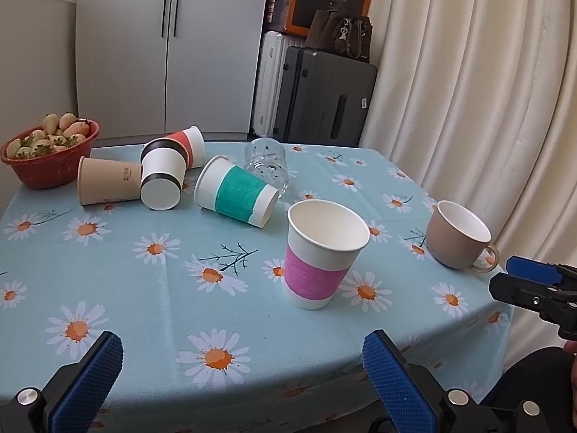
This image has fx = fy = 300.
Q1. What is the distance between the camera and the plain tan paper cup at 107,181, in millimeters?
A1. Looks like 366 millimeters.

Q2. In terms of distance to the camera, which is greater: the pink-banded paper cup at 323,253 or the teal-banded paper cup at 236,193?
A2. The teal-banded paper cup, it's more distant.

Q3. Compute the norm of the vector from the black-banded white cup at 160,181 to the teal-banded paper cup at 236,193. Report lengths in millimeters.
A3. Close to 100 millimeters.

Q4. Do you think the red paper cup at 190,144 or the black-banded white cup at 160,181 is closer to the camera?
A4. the black-banded white cup

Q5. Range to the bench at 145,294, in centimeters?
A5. Depth: 29.0 centimeters.

